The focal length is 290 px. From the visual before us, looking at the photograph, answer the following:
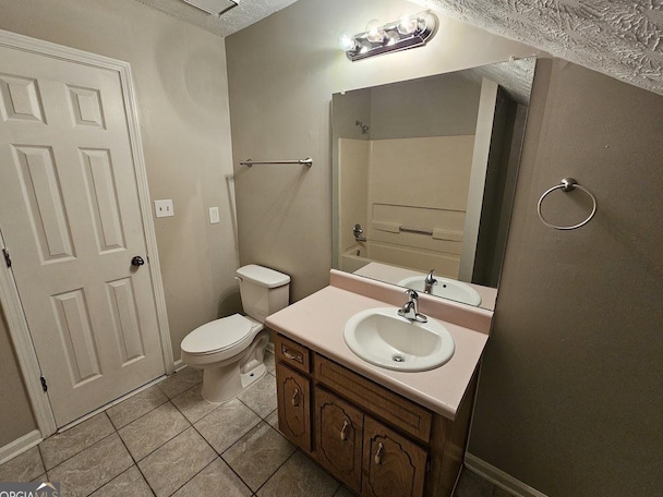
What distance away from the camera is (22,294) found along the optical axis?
141 cm

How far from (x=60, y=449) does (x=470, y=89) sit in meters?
2.62

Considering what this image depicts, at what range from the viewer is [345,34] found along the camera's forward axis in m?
1.32

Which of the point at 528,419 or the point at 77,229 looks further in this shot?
the point at 77,229

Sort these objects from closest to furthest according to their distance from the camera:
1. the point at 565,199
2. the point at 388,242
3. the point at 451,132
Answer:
the point at 565,199, the point at 451,132, the point at 388,242

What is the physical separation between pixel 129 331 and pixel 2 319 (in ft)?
1.85

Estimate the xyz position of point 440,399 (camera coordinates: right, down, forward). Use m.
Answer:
(0.33, 0.46, 0.87)

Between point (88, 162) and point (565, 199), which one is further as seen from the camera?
point (88, 162)

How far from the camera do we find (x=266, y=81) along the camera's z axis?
5.82 ft

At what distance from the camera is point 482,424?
1348mm

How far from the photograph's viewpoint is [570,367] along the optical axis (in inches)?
42.8

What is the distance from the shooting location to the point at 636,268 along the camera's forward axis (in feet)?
3.02

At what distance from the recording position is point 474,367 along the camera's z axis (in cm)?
102

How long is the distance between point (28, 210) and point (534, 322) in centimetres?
233

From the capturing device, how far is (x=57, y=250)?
1488 millimetres

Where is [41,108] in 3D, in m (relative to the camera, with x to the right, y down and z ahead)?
(-1.38, -0.67, 1.36)

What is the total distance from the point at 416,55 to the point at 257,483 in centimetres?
205

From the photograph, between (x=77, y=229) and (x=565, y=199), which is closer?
(x=565, y=199)

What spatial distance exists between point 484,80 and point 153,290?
84.2 inches

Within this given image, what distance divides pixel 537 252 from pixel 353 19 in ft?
4.32

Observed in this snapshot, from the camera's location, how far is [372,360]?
1.01 m

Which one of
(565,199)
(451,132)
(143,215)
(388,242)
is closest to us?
(565,199)

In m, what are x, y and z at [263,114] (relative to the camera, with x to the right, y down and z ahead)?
(-0.44, -0.87, 1.85)
